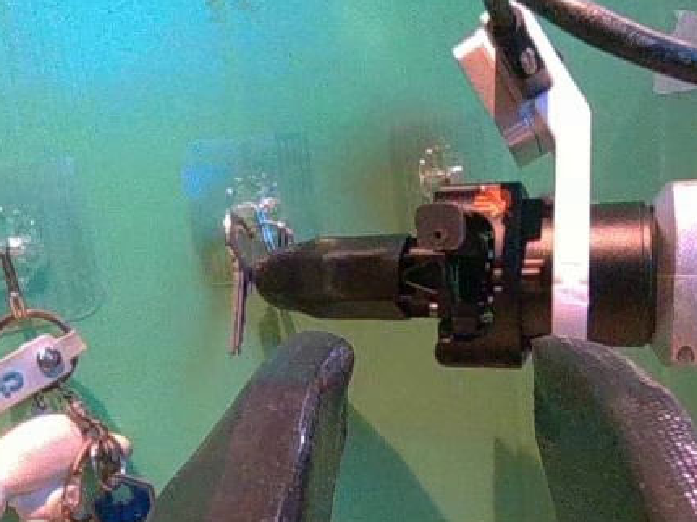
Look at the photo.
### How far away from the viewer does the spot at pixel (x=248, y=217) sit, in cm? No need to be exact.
26 cm

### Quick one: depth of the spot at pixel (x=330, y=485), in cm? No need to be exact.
8 cm

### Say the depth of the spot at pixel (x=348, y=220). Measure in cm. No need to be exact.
29 cm

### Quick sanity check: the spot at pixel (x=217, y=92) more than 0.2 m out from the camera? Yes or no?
Yes

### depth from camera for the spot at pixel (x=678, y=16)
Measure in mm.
380 mm

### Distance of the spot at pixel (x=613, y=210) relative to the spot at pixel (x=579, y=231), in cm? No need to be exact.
2 cm

